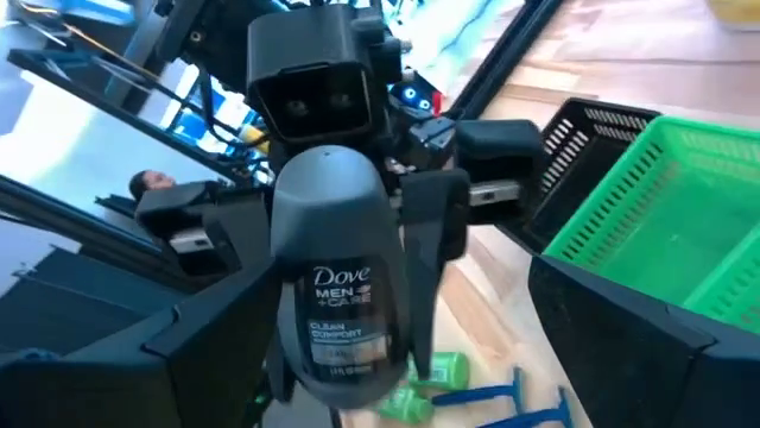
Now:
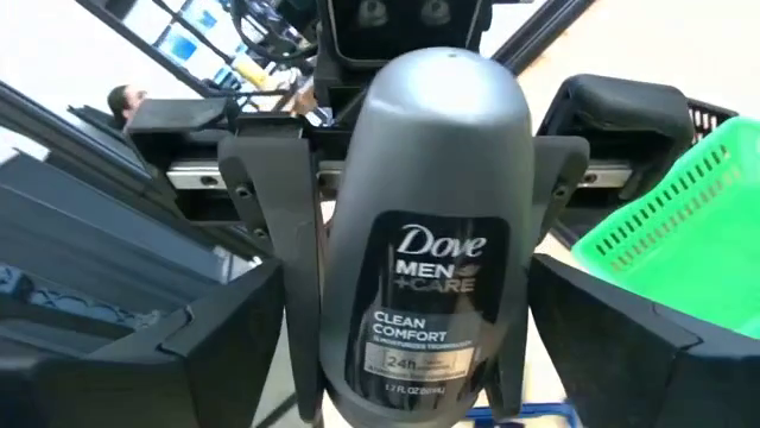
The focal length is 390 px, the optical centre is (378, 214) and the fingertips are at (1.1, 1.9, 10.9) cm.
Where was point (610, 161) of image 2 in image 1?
[500, 180]
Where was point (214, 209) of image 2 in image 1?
[207, 264]
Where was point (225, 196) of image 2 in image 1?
[213, 253]
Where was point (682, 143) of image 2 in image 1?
[539, 160]
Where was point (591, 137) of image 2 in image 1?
[475, 165]
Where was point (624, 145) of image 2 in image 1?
[505, 167]
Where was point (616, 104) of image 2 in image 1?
[483, 140]
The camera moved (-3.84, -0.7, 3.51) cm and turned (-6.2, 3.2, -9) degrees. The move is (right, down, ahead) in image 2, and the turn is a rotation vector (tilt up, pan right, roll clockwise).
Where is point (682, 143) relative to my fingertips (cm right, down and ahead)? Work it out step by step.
Same point in image 1: (539, 160)
Lens distortion: small
With the camera's turn undone = (539, 160) rotated by (6.2, -3.2, 9) degrees = (526, 142)
Parallax in x = 526 - 682 = -156 px
Pixels from centre = 526 - 378 = 148 px
Depth = (focal length * move right - pixels from centre * move ahead) / parallax = (390 * (-3.84) - 148 * 3.51) / (-156) = (-1497.6 - 519.48) / (-156) = -2017.08 / (-156) = 12.9 cm
Right of the camera ≈ 10.2 cm
Down from the camera ≈ -2.4 cm
Offset = (right, down, depth) - fingertips = (10.2, -2.4, 12.9) - (1.1, 1.9, 10.9) = (9.1, -4.3, 2.0) cm
Would closing now pinch that exact spot? no
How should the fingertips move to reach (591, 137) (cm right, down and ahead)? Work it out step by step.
Same point in image 1: (475, 165)
Lens distortion: small
With the camera's turn undone = (475, 165) rotated by (6.2, -3.2, 9) degrees = (463, 137)
Parallax in x = 463 - 591 = -128 px
Pixels from centre = 463 - 378 = 85 px
Depth = (focal length * move right - pixels from centre * move ahead) / parallax = (390 * (-3.84) - 85 * 3.51) / (-128) = (-1497.6 - 298.35) / (-128) = -1795.95 / (-128) = 14.0 cm
Right of the camera = (x - centre x) * depth / focal length = (591 - 378) * 14.0 / 390 = 7.6 cm
Down from the camera = (y - centre y) * depth / focal length = (137 - 214) * 14.0 / 390 = -2.8 cm
Offset = (right, down, depth) - fingertips = (7.6, -2.8, 14.0) - (1.1, 1.9, 10.9) = (6.5, -4.7, 3.1) cm
Would closing now pinch that exact spot? no
